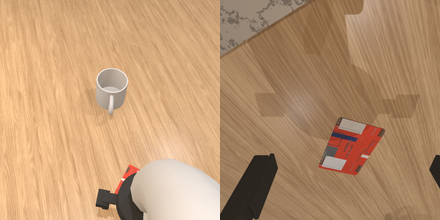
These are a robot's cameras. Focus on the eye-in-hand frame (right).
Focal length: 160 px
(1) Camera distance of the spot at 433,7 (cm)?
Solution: Maybe 10.9 centimeters.
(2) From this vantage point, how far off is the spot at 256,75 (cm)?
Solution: Somewhere near 14.6 centimeters.
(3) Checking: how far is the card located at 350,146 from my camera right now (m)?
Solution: I'd estimate 0.188 meters.
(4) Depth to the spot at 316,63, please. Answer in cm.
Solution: Estimated at 13.7 centimeters.
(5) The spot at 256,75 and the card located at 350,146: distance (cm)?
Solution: Roughly 12.2 centimeters in a straight line.
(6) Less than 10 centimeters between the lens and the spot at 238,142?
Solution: No.
